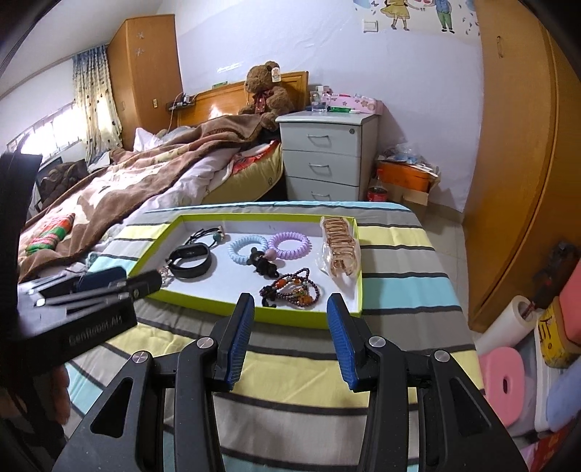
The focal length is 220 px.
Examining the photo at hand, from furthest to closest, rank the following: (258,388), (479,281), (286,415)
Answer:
(479,281) > (258,388) > (286,415)

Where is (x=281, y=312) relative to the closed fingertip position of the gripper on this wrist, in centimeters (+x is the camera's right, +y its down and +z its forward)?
(-0.8, 2.4, 6.0)

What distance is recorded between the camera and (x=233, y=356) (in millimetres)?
74

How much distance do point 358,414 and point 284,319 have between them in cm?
10.9

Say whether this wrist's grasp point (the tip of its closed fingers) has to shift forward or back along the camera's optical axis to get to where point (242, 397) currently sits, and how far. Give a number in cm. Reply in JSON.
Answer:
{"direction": "forward", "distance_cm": 2.3}

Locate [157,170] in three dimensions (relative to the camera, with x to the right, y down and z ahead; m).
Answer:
(-0.657, -0.365, 0.937)

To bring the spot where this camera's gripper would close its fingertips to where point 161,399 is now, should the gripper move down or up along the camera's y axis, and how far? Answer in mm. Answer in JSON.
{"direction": "down", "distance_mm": 22}

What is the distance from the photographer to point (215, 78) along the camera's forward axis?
57.41 inches

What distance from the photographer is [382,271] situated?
0.823 feet

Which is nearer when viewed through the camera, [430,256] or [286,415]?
[286,415]

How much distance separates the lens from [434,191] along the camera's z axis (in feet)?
3.718

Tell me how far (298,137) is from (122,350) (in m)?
0.992

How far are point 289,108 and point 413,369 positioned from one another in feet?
4.200

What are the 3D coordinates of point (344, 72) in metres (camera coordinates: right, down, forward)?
(0.330, -1.014, 1.006)

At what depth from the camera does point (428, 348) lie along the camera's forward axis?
0.539 ft

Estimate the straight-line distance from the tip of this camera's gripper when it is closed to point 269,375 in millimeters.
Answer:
88

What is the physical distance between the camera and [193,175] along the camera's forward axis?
28.20 inches

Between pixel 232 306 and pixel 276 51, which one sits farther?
pixel 276 51

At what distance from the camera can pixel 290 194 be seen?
115.6 cm

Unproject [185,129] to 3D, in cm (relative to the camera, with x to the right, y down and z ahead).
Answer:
(-90.0, -100.3, 161.8)

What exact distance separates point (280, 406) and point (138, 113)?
2.328 meters

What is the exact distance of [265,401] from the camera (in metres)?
0.150

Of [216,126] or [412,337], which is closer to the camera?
[412,337]

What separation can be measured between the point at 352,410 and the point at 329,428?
2.4cm

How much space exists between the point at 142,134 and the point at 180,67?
2.684 feet

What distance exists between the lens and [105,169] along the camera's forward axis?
132.8cm

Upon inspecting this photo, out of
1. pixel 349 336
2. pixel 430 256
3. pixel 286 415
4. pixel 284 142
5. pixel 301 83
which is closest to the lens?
pixel 349 336
